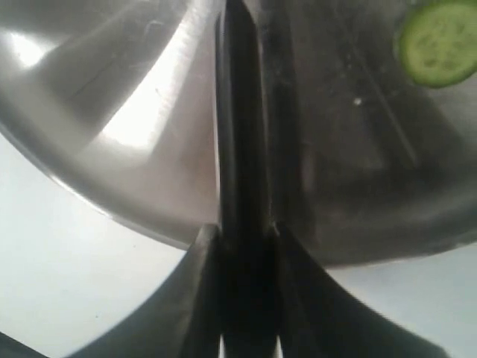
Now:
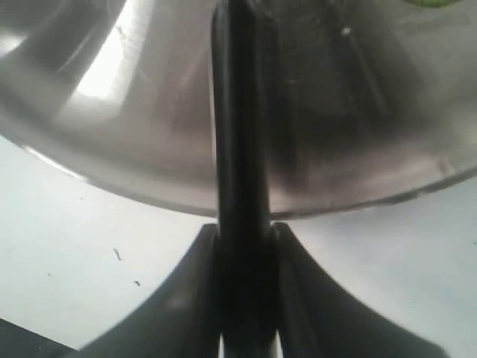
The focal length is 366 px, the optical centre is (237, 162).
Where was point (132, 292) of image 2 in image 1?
hidden
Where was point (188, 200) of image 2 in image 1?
hidden
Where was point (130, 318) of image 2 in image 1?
on the gripper
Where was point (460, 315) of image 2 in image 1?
out of view
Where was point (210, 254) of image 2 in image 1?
on the gripper
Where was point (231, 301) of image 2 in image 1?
moved
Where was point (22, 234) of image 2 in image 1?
[76, 280]
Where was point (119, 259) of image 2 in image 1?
hidden
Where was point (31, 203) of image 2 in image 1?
[88, 251]
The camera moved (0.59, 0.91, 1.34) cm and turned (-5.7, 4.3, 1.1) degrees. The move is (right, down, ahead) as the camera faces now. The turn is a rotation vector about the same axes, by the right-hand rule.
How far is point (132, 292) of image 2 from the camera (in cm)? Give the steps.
Match in image 1: hidden, so can't triangulate
Depth ≈ 18.4 cm
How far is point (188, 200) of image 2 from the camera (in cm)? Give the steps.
Match in image 1: hidden, so can't triangulate
Depth ≈ 15.0 cm
